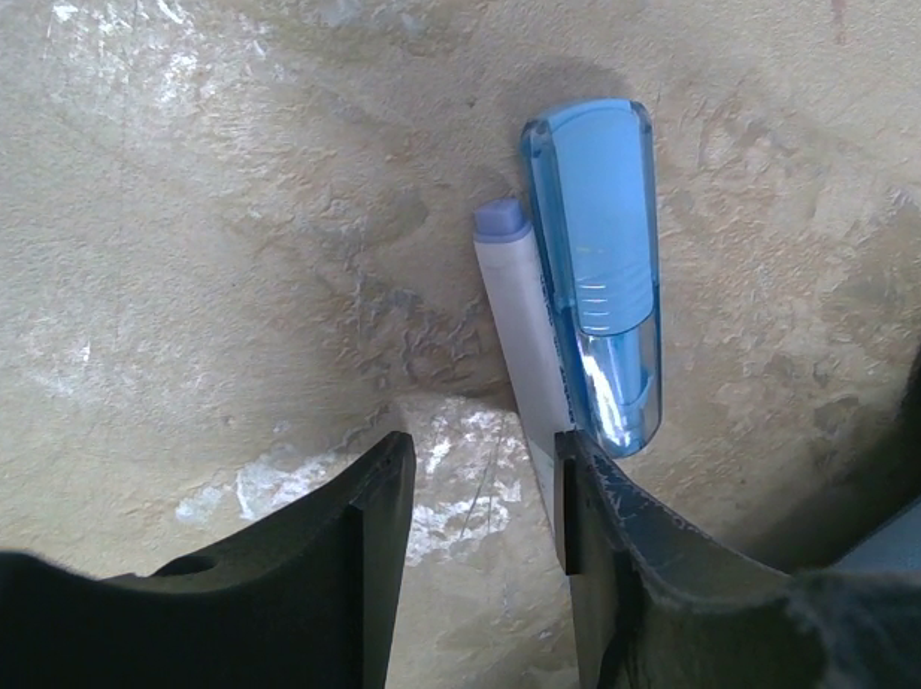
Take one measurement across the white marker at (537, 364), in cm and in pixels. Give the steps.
True size ≈ 1.2 cm
Edges: (508, 372), (557, 360)
Size in pixels = √((557 − 508)² + (372 − 360)²) = 50 px
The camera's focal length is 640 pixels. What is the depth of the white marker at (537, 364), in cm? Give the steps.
Distance = focal length × true size ÷ size in pixels = 640 × 1.2 ÷ 50 = 15.4 cm
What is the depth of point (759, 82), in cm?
14.6
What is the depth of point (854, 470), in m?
0.20
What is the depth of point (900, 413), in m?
0.20
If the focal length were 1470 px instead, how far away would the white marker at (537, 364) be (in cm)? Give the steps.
Distance = focal length × true size ÷ size in pixels = 1470 × 1.2 ÷ 50 = 35.3 cm
